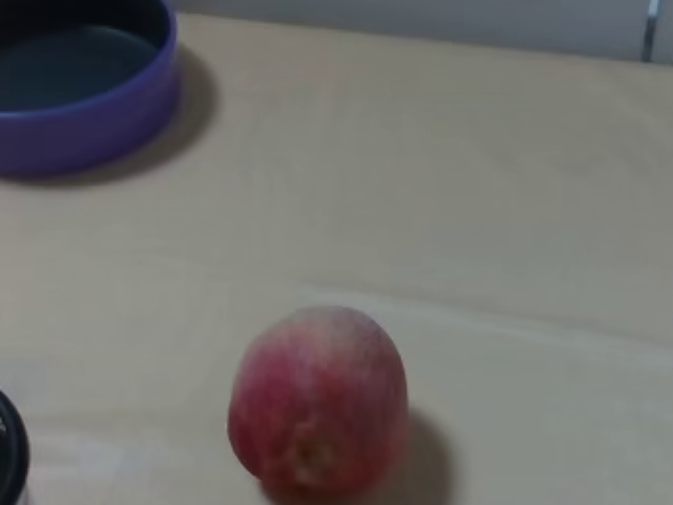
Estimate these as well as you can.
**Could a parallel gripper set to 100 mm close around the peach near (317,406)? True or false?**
true

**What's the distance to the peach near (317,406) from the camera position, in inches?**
~16.8 in

